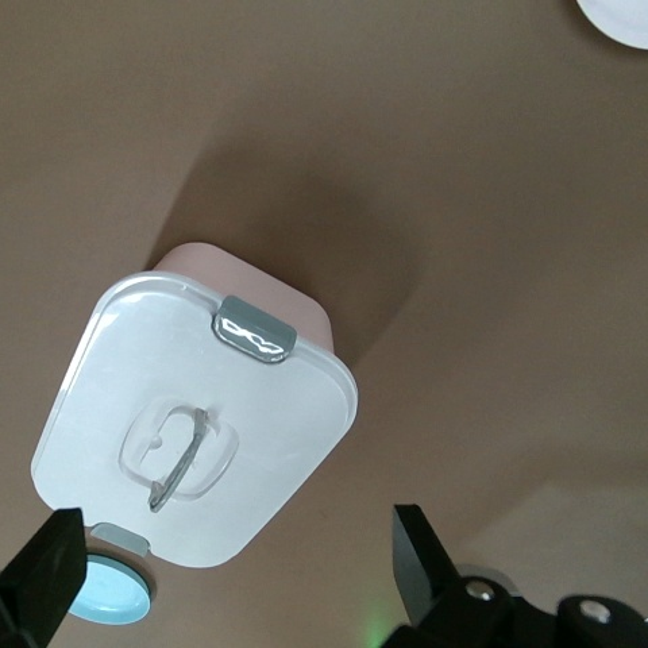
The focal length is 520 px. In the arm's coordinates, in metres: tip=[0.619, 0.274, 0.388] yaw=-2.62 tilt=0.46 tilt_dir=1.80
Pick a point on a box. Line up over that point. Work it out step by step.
Box: pixel (195, 431)
Going straight down, the gripper lands at: (313, 174)
Offset right in the picture ~ -0.089 m
Offset up in the picture ~ -0.184 m
Picture right, in the arm's axes = (cos(yaw), sin(yaw)) = (cos(-2.62), sin(-2.62)) = (-0.867, -0.498)
Picture up, in the arm's axes = (-sin(yaw), cos(yaw)) = (0.498, -0.867)
Move = offset right * picture right + offset up * picture up = -0.089 * (-0.867, -0.498) + (-0.184) * (0.498, -0.867) = (-0.014, 0.204) m
New position = tip + move = (0.619, 0.274) + (-0.014, 0.204) = (0.605, 0.478) m
Length of the move = sqrt((-0.014)**2 + 0.204**2) = 0.204 m
Lined up already (within 0.02 m)? 0.204 >= 0.02, so no
